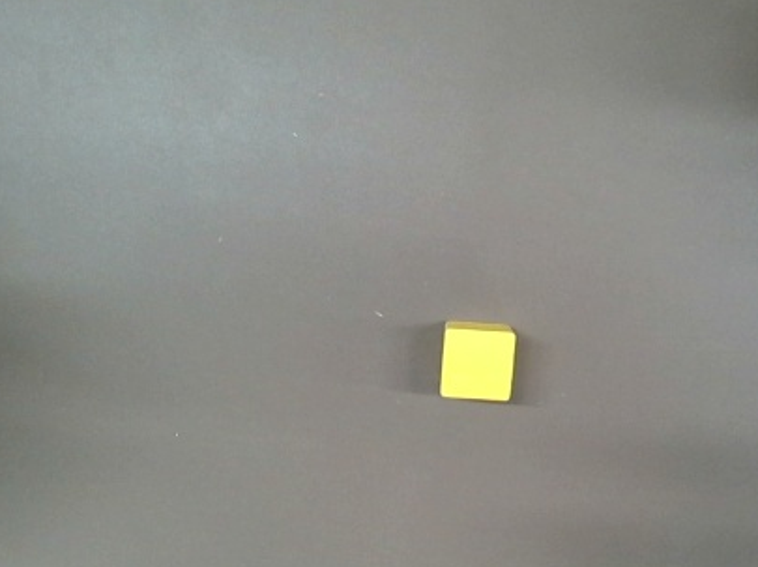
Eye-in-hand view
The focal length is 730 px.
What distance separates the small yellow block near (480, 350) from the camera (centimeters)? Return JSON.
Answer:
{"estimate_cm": 50.3}
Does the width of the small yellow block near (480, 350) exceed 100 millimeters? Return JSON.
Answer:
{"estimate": false}
